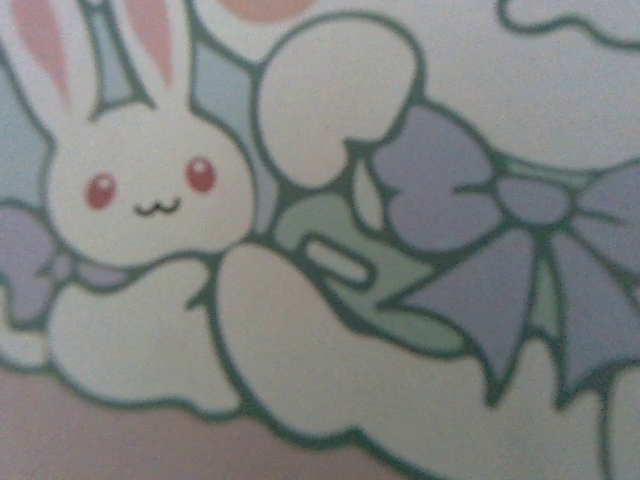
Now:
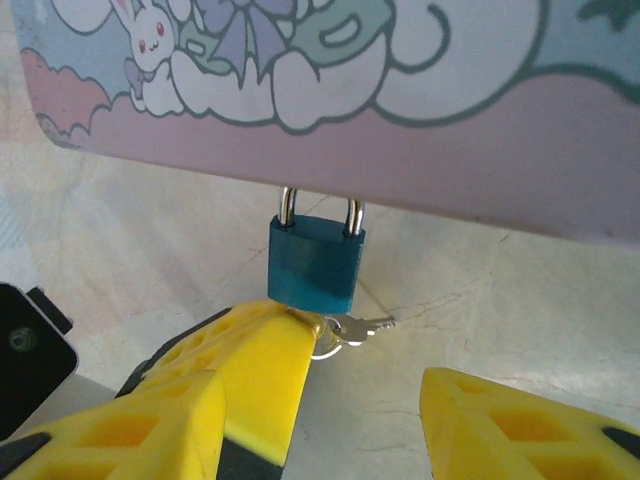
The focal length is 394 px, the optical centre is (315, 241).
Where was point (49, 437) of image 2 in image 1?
on the gripper
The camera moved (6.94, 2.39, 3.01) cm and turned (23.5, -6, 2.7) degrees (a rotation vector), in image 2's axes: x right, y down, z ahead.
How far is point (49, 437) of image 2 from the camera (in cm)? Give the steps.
Same point in image 1: it moves with the camera, so can't triangulate
Depth: about 6.3 cm
